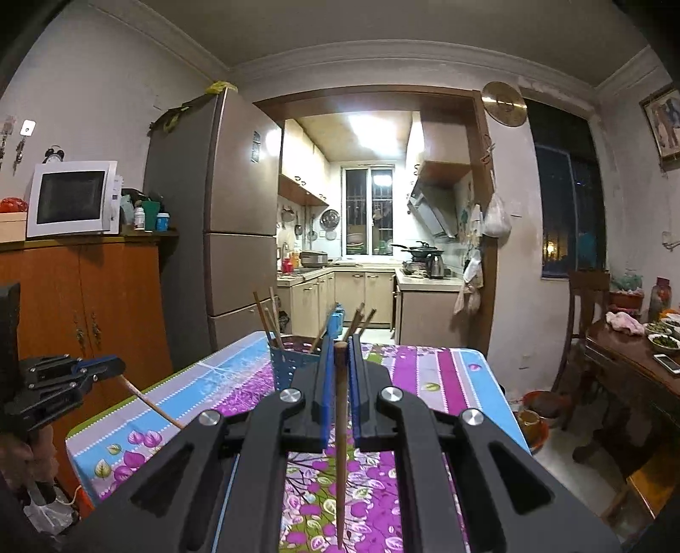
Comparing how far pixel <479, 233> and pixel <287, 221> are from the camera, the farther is pixel <287, 221>.
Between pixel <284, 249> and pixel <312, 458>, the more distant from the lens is pixel <284, 249>.
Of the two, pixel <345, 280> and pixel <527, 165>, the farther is pixel <345, 280>.
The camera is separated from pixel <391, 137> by 2.7 m.
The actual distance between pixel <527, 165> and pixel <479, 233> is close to 0.6 m.
